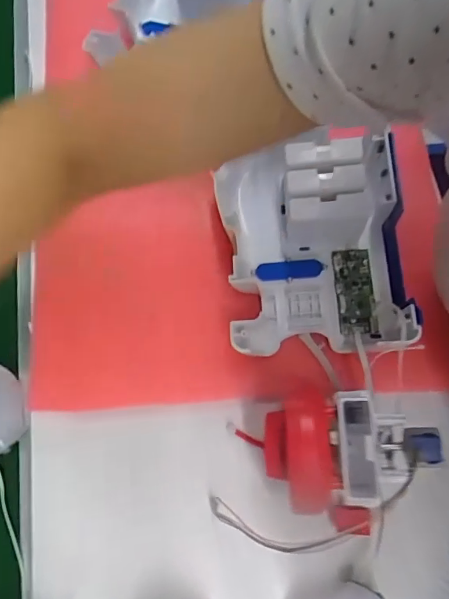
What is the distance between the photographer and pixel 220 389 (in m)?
0.359

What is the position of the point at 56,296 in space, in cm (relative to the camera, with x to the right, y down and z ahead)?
(-14.0, -0.2, 36.9)

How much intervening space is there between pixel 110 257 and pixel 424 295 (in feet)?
0.928

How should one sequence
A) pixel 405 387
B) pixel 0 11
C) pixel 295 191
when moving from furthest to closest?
pixel 0 11, pixel 405 387, pixel 295 191

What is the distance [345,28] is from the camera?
0.174 m

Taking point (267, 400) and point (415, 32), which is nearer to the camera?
point (415, 32)

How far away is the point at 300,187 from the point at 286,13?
15.8cm

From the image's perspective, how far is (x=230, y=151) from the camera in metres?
0.240

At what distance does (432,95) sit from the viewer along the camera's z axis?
191 millimetres

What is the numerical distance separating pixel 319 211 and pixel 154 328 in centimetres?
16.3

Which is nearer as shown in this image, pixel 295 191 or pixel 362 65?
pixel 362 65

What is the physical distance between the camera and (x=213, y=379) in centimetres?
36.0

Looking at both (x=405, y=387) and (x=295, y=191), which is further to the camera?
(x=405, y=387)

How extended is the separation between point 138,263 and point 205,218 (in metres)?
0.068

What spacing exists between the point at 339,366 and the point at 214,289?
11.9cm

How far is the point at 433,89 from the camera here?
18.8cm

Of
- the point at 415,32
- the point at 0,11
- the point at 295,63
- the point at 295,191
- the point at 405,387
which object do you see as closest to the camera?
the point at 415,32

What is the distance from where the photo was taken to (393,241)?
359 millimetres

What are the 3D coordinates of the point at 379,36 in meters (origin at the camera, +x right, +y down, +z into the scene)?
(0.060, -0.102, 0.172)

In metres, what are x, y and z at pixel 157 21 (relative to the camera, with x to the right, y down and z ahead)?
(-0.066, -0.274, 0.435)

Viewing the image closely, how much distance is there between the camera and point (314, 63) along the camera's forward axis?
18.6 cm

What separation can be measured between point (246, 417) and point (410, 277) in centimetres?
20.6

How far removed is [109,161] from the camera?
0.781 feet
